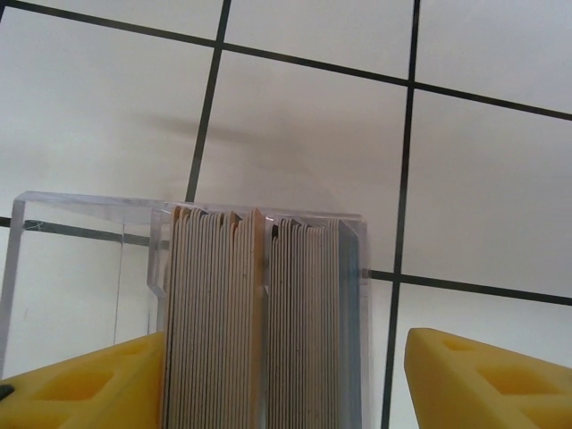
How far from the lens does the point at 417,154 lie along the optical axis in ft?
0.58

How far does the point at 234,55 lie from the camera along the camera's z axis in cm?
17.2

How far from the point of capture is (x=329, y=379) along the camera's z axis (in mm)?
83

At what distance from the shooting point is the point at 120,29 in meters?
0.17

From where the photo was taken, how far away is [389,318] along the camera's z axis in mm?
162

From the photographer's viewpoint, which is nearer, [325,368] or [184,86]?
[325,368]

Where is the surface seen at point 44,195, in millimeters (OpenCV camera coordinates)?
(-104, -10, 151)

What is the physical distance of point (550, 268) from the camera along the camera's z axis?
0.579 ft

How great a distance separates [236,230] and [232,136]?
0.09 metres

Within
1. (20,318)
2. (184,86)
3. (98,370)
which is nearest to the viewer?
(98,370)

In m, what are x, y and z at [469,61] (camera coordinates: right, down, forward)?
(0.100, -0.085, 0.190)

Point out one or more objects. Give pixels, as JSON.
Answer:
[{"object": "credit cards", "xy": [259, 312]}]

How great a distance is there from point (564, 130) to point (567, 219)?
0.05 m

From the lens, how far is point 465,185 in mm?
177

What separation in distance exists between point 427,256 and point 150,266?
0.13m

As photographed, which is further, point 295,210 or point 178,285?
point 295,210

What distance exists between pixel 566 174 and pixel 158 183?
20.9cm

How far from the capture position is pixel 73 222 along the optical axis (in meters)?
0.15
